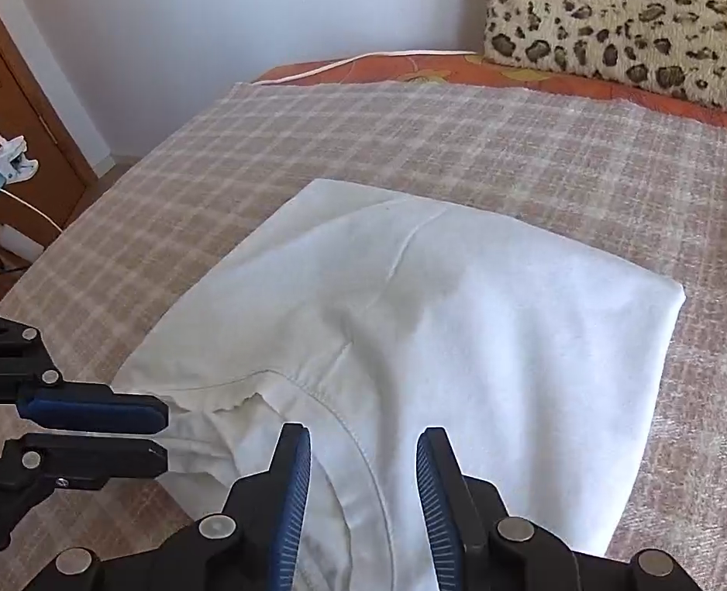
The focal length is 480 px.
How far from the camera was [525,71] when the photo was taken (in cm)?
41.1

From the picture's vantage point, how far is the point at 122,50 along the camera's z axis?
1094 mm

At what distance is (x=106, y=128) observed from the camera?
1.569 meters

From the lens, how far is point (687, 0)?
0.272 metres

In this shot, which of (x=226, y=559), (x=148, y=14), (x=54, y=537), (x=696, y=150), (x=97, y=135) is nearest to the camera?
(x=226, y=559)

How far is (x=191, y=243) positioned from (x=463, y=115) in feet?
0.827

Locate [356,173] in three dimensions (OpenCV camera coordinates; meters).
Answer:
(-0.006, -0.096, 0.372)

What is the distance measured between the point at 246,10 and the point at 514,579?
3.021 ft

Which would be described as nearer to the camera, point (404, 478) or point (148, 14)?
point (404, 478)

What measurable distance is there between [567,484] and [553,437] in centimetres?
1.7

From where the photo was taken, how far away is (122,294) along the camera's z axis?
376 millimetres

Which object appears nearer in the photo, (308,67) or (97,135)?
(308,67)

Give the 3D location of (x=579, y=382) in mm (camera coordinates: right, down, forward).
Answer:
(76, 30, 157)

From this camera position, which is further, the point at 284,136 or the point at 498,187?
the point at 284,136

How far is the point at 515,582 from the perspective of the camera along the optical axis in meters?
0.069

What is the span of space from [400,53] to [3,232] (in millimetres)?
861

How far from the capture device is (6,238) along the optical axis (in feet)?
2.699

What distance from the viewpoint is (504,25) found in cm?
40.1

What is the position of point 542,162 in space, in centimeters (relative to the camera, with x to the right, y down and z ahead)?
(12.3, -9.2, 30.9)

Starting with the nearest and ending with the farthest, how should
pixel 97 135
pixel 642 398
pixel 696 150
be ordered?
1. pixel 642 398
2. pixel 696 150
3. pixel 97 135

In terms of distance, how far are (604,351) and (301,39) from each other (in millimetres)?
770

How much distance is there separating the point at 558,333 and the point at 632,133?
231 mm

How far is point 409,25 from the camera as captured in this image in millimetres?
603
